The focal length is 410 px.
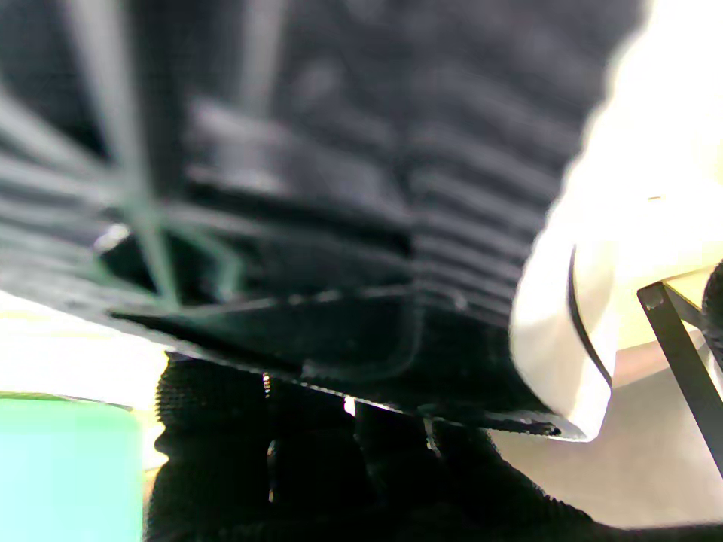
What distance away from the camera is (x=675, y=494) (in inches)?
12.23

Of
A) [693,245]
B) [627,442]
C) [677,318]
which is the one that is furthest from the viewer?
[627,442]

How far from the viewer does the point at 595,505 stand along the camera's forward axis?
32.6cm

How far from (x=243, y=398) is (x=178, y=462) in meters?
0.015

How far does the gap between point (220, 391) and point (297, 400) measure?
1.6cm

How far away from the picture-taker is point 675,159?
0.114m

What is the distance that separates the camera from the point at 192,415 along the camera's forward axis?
0.262ft

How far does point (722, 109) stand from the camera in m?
0.099

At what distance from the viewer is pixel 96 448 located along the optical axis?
0.725 ft

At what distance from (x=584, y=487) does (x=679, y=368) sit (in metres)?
0.187

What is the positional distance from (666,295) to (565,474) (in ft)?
0.694

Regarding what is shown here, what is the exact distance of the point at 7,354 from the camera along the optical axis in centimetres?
16.7

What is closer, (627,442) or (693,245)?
(693,245)

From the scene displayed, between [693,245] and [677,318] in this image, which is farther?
[677,318]

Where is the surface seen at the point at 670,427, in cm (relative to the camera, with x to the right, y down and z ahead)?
(26.5, 13.5, 33.0)

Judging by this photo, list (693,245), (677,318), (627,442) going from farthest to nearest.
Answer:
(627,442)
(677,318)
(693,245)

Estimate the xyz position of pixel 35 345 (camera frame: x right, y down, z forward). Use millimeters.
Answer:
(-119, 27, 162)

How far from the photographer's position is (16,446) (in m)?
0.201

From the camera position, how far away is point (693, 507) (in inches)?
11.92

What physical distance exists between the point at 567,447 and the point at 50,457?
0.365 m

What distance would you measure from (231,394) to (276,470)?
0.017 meters

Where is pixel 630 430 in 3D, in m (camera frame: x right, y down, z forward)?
(0.235, 0.140, 0.339)
